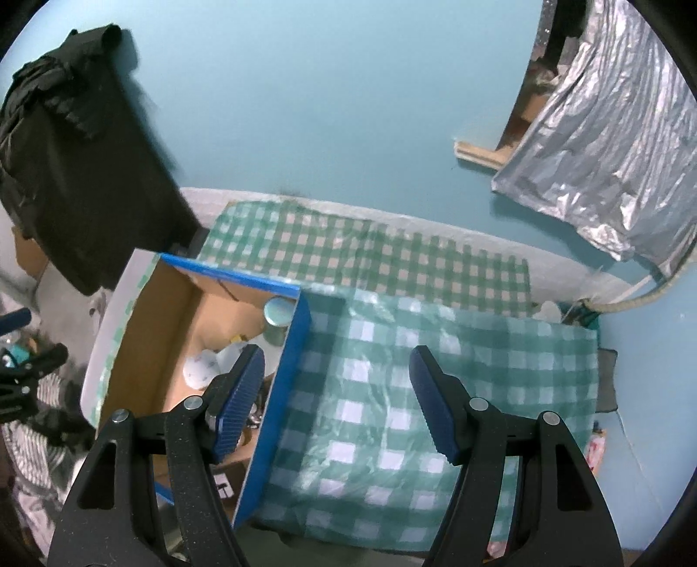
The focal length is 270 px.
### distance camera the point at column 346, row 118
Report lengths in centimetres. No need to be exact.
56

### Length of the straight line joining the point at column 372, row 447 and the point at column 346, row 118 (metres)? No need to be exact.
0.66

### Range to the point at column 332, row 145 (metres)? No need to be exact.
0.65

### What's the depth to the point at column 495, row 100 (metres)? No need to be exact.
0.40

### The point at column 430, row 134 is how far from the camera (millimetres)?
540

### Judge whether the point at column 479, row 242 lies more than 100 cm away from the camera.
No.

